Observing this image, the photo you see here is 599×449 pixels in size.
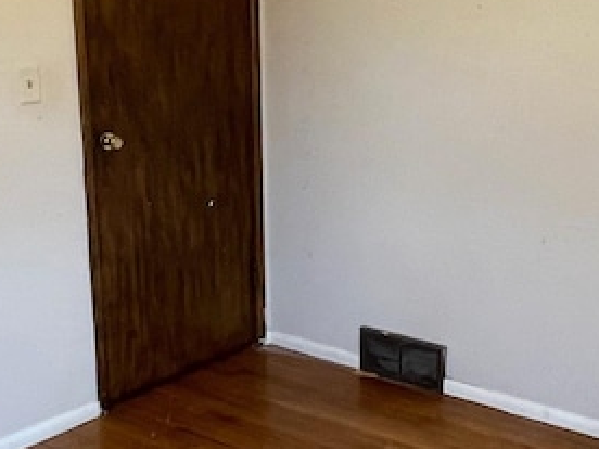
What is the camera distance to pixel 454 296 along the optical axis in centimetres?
338

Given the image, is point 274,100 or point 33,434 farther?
point 274,100

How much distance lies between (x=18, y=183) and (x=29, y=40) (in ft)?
1.45

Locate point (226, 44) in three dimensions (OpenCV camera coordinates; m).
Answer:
(-0.27, -0.68, 3.62)

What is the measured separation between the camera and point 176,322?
364cm

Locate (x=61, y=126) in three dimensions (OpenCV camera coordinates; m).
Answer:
(-0.75, -0.31, 3.12)

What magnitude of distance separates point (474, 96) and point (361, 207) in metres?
0.66

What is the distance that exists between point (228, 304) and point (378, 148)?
91 centimetres

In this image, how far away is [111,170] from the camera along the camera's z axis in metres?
3.30

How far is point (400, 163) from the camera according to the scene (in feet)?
11.2

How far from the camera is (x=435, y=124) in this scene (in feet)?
10.8

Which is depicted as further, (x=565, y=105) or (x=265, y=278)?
(x=265, y=278)

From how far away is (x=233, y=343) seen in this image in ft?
12.8

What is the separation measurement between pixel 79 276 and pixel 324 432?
97 centimetres

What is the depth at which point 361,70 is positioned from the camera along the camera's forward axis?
3.46m

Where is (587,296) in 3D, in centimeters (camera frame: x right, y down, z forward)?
(93, 23, 302)

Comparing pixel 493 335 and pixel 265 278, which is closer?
pixel 493 335

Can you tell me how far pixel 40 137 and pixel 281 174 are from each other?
106 centimetres

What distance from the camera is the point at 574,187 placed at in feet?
9.75

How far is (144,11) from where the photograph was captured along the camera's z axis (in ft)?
10.8

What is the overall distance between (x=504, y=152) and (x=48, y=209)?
4.90 feet
